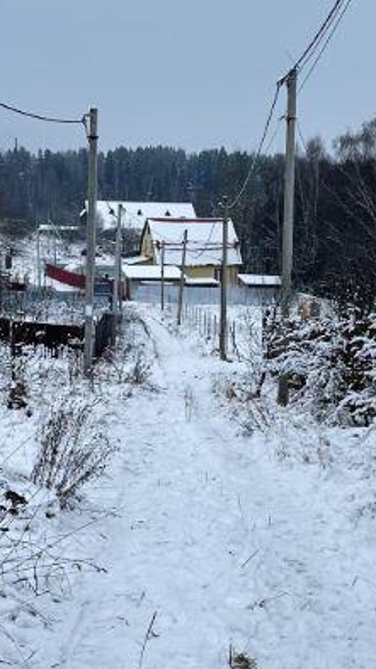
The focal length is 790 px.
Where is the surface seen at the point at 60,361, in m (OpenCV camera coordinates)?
(-3.55, 0.82, 22.78)

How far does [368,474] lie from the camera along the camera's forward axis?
9062mm

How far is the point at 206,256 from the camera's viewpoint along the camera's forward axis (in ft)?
227

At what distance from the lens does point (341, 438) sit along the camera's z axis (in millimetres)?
11262

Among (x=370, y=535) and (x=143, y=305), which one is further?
(x=143, y=305)

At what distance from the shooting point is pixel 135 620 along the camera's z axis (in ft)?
16.9

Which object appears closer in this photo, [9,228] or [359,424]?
[359,424]

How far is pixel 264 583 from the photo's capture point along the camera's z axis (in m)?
5.84

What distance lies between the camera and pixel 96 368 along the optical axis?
19.5 metres

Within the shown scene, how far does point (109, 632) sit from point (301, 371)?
9.81 meters

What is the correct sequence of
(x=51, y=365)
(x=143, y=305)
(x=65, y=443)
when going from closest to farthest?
(x=65, y=443)
(x=51, y=365)
(x=143, y=305)

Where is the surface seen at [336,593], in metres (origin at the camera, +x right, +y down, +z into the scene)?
(1.11, 1.94, 5.71)

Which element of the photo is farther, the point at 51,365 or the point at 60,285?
the point at 60,285

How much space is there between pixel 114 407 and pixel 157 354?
14.0 m

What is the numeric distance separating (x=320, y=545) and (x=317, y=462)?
3151 millimetres

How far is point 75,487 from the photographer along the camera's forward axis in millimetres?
7983

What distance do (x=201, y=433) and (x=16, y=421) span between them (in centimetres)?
284

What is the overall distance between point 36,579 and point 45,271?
62.3 metres

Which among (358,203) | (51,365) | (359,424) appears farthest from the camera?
(358,203)

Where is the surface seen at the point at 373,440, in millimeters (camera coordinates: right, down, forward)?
(2524, 1435, 10524)

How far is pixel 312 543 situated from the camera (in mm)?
6879

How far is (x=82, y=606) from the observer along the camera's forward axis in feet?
17.7

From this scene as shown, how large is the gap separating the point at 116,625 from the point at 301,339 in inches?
386
